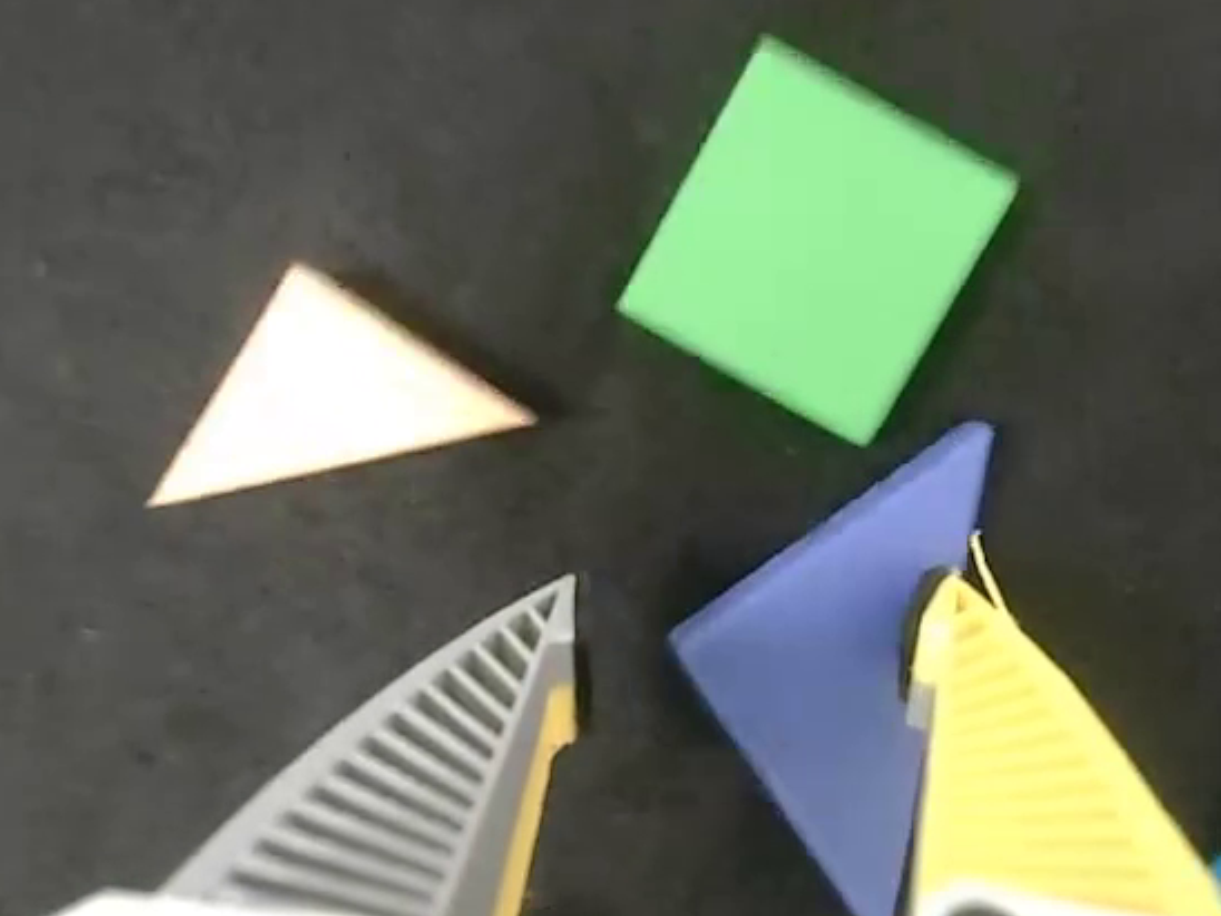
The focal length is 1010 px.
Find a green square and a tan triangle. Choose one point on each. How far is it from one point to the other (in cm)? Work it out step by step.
Green square: at (825, 230), depth ≈ 11.7 cm
Tan triangle: at (330, 386), depth ≈ 12.4 cm
Offset in the image plane ≈ 6.2 cm
Depth offset = 12.4 - 11.7 = 0.7 cm
Distance = √(offset in the image plane² + depth offset²) = √(6.2² + 0.7²) = 6.2 cm
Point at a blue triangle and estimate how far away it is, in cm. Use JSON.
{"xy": [794, 654], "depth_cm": 12.3}
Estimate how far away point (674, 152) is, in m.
0.124
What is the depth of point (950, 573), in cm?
11.7
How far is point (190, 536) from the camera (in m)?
0.132
